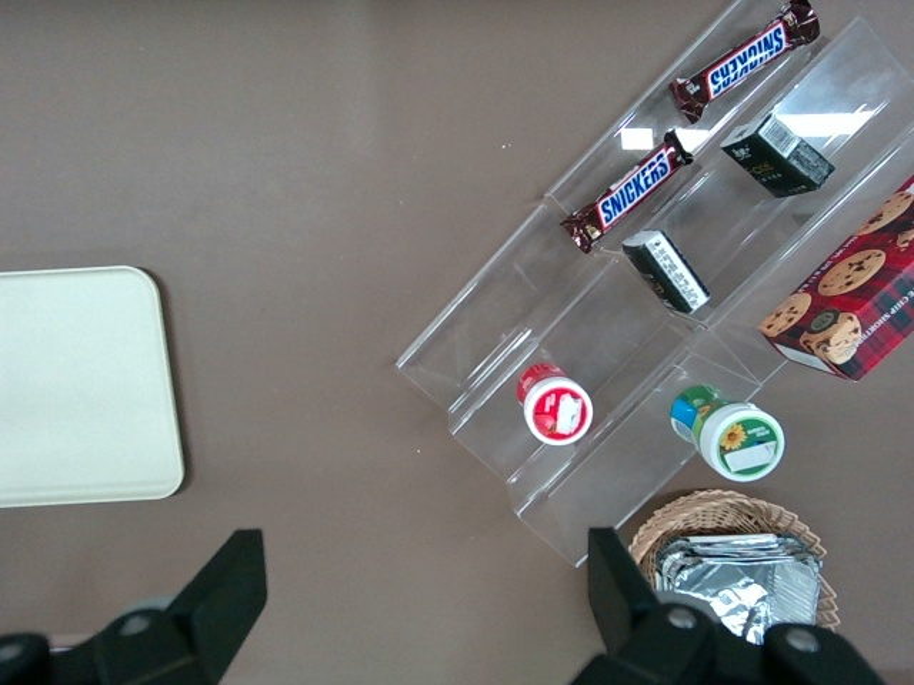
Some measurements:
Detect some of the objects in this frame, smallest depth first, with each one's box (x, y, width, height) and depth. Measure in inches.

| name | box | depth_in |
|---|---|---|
| white green lidded container | [670, 385, 114, 97] | 15.0 |
| white green lidded container | [517, 362, 76, 83] | 15.7 |
| small black box | [721, 114, 113, 83] | 17.1 |
| small black box | [621, 231, 89, 83] | 17.3 |
| chocolate bar | [561, 131, 132, 122] | 19.4 |
| clear plastic organizer | [397, 20, 517, 544] | 23.5 |
| wicker basket | [630, 491, 210, 140] | 24.0 |

